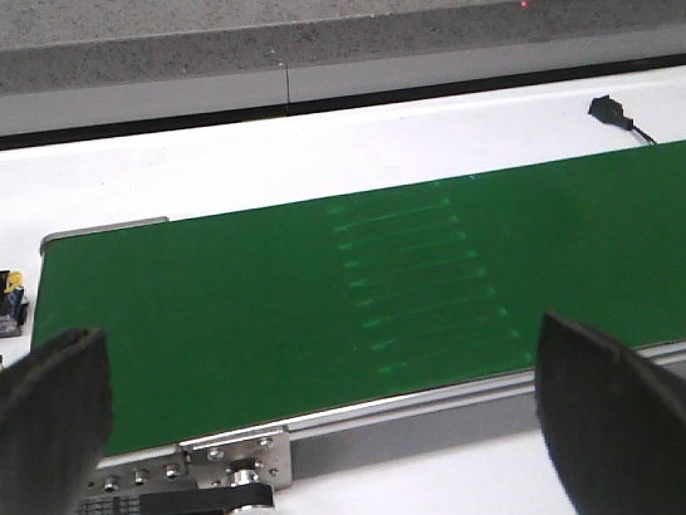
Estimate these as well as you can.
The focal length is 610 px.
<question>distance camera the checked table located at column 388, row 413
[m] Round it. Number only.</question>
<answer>checked table not visible</answer>
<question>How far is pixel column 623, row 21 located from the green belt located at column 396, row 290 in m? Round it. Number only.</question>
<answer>0.39</answer>
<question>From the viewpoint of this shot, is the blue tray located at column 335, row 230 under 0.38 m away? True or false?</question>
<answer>no blue tray in view</answer>
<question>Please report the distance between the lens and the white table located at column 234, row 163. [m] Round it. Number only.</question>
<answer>0.53</answer>
